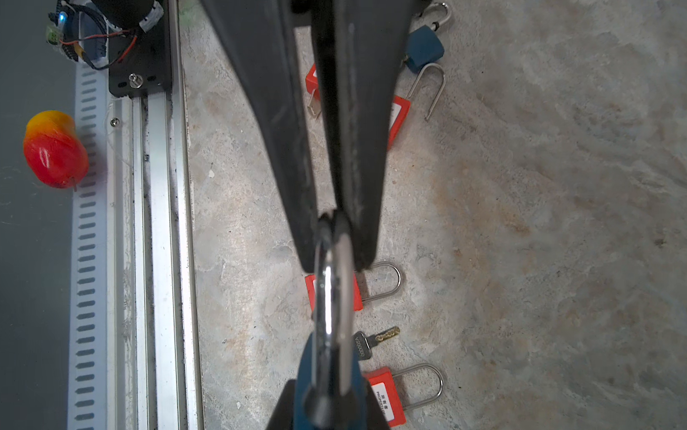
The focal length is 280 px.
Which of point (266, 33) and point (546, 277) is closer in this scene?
point (266, 33)

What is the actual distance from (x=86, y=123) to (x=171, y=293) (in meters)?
0.22

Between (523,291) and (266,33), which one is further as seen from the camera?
(523,291)

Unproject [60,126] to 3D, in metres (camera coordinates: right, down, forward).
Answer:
(-0.289, -0.085, 0.269)

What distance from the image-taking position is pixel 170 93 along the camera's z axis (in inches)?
12.80

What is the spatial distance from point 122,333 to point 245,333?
12.4cm

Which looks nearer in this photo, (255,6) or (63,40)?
(255,6)

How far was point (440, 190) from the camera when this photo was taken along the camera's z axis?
289 millimetres

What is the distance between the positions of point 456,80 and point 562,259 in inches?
7.62

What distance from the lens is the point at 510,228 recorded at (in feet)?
0.92

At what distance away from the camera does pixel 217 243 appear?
0.28 meters

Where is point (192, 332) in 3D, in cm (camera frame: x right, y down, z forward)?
(-14.8, 10.8, 25.8)

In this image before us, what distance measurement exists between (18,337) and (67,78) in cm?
28.0

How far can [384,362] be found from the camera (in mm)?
252

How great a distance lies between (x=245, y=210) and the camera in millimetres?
287

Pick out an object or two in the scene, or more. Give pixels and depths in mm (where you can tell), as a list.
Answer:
- blue padlock [326,429]: 58 mm
- shackle [331,286]

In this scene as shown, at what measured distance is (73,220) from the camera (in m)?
0.28

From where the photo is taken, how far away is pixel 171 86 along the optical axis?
1.063 ft
